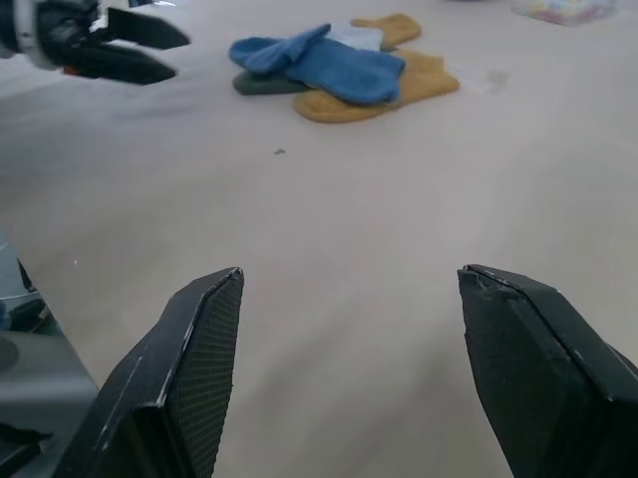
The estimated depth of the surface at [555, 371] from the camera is 6.1 cm.
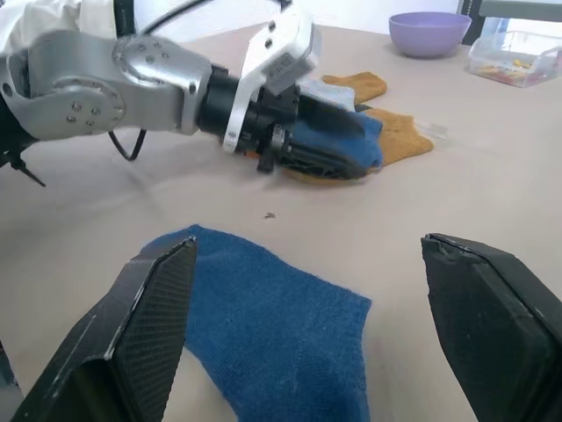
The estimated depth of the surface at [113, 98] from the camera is 22.8 cm.
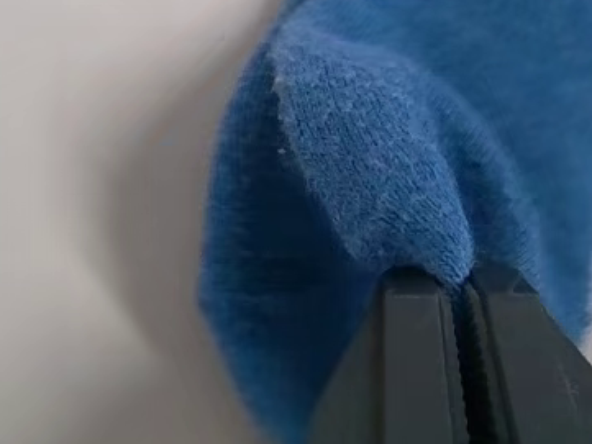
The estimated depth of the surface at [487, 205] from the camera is 10.3 cm.
